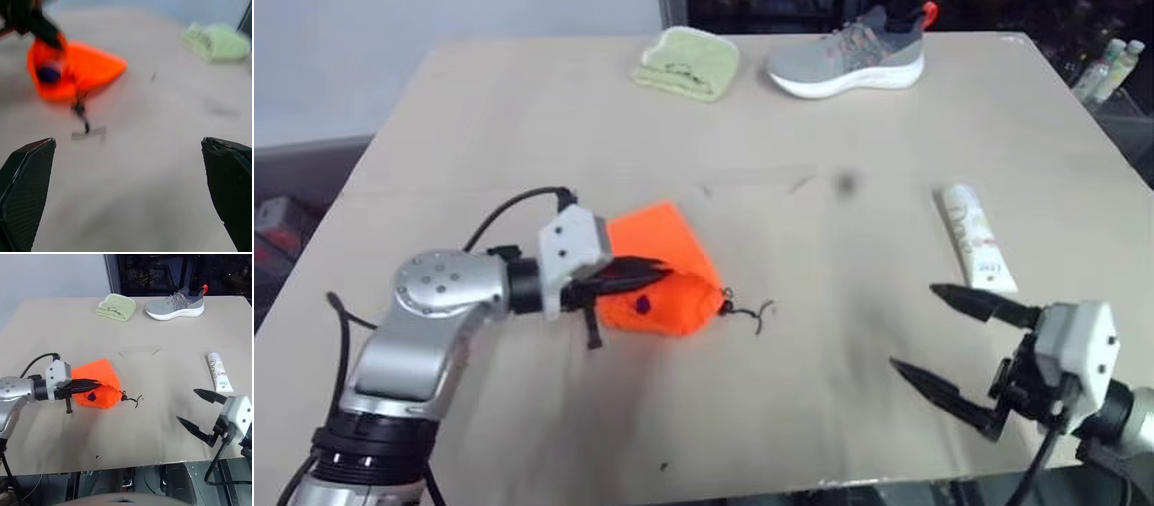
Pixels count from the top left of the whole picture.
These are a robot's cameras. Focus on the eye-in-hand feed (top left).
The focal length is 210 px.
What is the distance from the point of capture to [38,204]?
74mm

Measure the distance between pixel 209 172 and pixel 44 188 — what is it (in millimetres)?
71

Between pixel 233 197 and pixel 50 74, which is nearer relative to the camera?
pixel 233 197

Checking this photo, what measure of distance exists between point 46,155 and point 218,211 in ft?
0.245

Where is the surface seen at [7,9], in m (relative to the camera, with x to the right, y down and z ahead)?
(-0.178, -0.176, 0.291)

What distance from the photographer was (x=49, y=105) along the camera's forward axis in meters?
0.304

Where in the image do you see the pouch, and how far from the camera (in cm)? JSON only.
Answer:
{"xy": [75, 69], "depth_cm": 35.4}

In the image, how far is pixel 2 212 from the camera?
0.173 feet

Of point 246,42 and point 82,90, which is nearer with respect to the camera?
point 82,90

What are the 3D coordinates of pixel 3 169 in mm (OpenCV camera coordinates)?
(-40, 14, 64)

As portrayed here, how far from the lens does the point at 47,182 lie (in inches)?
3.39

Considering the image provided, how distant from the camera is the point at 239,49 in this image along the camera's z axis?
0.529 meters

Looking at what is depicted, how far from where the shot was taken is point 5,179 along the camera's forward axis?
6.0 centimetres

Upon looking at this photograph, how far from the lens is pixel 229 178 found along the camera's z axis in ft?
0.256

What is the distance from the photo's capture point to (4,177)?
0.061m

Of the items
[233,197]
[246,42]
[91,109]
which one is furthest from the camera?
[246,42]

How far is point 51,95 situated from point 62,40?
0.328ft
